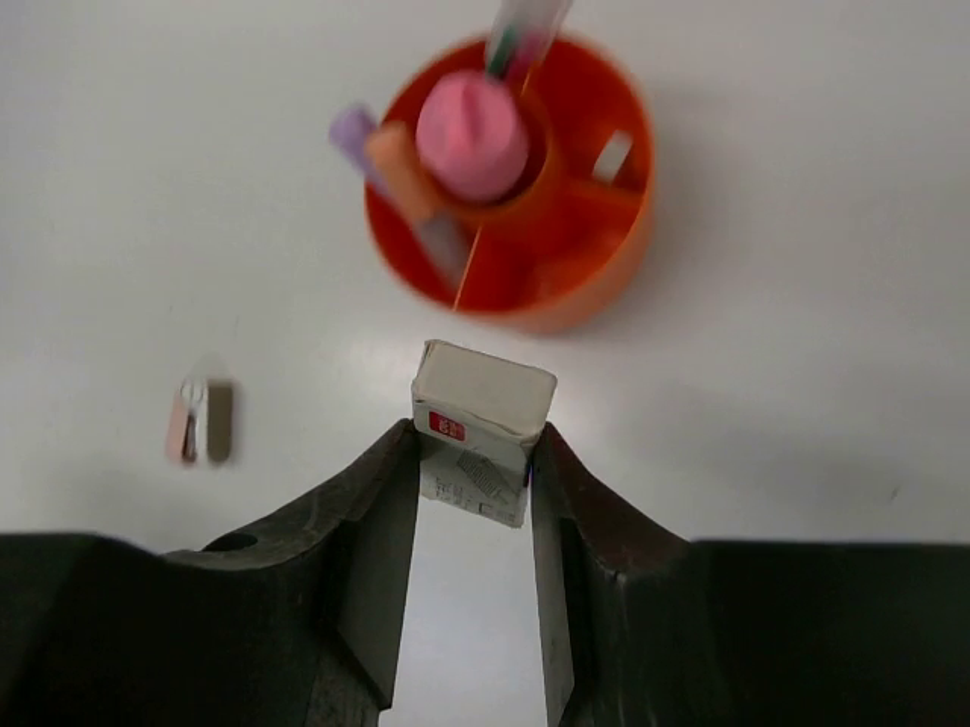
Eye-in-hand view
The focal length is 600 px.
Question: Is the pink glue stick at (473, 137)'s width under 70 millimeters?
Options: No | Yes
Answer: Yes

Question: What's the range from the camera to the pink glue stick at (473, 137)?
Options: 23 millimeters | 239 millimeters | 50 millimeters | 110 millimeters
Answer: 239 millimeters

